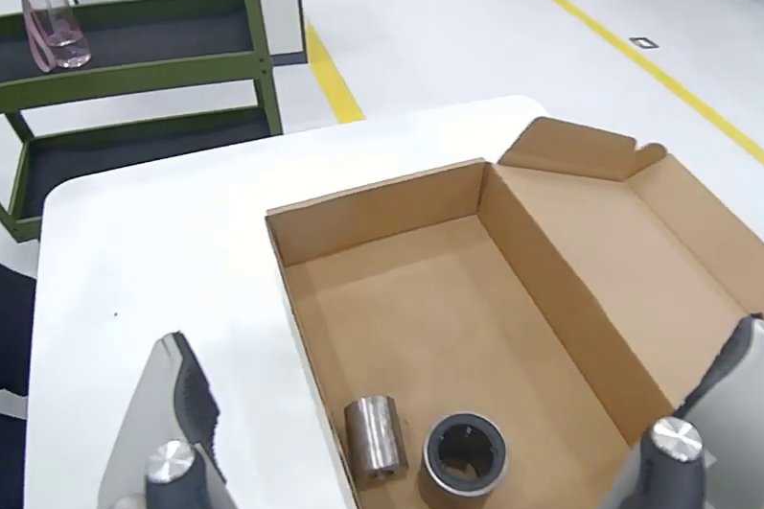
[request] How much jaw opening does the sleeve located at (375, 439) require?
[reply] Around 3.7 centimeters across.
[request] What size is the sleeve located at (375, 439) along its longest edge?
[reply] Roughly 5.6 centimeters at its longest.
[request] Which is at less depth: the sleeve located at (375, 439) or the bottle located at (49, 11)?
[reply] The nearer one is the sleeve.
